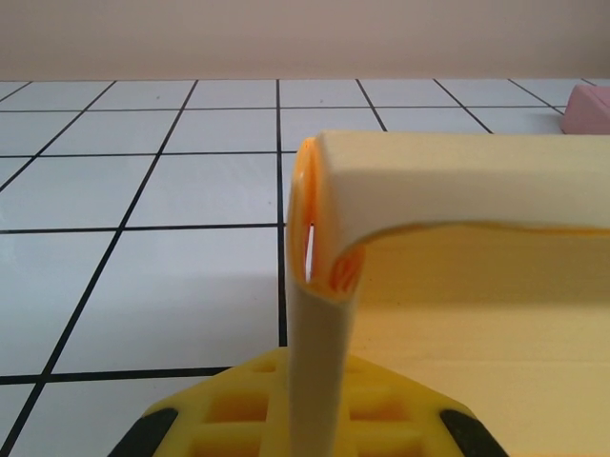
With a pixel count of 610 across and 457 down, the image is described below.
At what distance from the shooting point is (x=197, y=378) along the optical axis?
6.17 inches

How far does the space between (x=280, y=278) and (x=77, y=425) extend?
0.106 metres

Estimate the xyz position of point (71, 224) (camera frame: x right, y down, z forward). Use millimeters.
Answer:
(-146, -4, 237)

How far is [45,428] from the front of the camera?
0.139 meters

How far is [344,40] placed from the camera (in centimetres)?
48.2

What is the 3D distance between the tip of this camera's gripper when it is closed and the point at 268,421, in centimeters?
3.4

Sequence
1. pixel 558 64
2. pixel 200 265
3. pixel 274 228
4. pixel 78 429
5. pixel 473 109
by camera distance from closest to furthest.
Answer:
pixel 78 429 → pixel 200 265 → pixel 274 228 → pixel 473 109 → pixel 558 64

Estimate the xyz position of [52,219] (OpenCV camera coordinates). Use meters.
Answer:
(-0.161, -0.007, 0.241)

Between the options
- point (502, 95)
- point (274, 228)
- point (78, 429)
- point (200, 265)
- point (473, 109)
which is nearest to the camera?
point (78, 429)

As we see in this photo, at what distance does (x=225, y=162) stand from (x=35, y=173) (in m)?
0.144

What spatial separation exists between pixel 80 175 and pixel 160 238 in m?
0.111

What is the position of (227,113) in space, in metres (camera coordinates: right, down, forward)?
(-0.077, -0.119, 0.382)

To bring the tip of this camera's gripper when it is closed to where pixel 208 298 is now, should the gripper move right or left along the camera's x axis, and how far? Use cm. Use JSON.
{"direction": "left", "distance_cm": 4.9}

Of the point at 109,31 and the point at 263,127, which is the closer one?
the point at 263,127

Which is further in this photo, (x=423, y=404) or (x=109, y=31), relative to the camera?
(x=109, y=31)

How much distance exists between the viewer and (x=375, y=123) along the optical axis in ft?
1.205

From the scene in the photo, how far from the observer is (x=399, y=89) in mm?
447

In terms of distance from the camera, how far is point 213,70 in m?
0.493

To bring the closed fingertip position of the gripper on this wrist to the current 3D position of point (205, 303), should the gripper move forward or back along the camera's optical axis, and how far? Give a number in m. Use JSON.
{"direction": "forward", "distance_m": 0.095}

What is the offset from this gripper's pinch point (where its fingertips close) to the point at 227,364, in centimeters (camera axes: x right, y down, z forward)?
(-3.4, 2.3, 6.8)

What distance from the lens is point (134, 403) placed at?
14.8 cm

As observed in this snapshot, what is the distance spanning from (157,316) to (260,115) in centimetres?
25.4

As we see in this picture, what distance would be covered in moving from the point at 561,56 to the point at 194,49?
490 mm

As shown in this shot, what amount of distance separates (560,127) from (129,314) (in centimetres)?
40.4

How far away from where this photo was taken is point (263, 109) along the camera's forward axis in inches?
15.37

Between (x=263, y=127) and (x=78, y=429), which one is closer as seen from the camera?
(x=78, y=429)

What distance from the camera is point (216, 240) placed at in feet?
0.744
